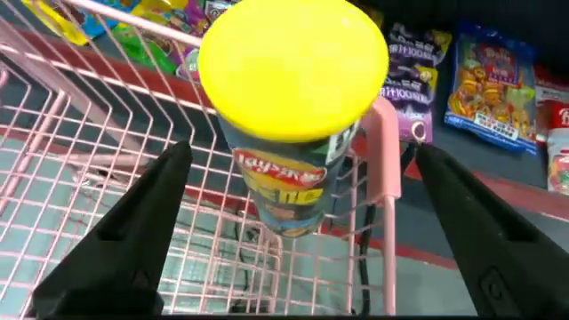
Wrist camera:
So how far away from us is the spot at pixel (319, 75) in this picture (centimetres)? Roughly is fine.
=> Roughly 10 cm.
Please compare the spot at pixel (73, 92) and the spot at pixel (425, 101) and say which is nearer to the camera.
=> The spot at pixel (73, 92).
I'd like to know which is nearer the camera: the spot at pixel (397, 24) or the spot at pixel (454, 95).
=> The spot at pixel (454, 95).
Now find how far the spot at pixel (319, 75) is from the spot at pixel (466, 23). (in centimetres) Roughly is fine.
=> Roughly 58 cm.
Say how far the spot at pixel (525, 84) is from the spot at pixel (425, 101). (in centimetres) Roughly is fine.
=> Roughly 19 cm.
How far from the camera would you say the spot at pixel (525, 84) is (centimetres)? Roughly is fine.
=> Roughly 50 cm.
